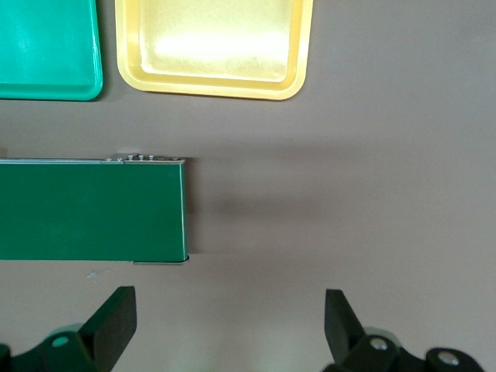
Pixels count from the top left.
- What translation, sideways and vertical only, points the jaws at the yellow tray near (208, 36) in cm?
- Left by 5.3 centimetres / up by 23.0 centimetres
- What is the projected distance from the fingertips to the yellow tray along the approach direction in cm?
- 33.0 centimetres
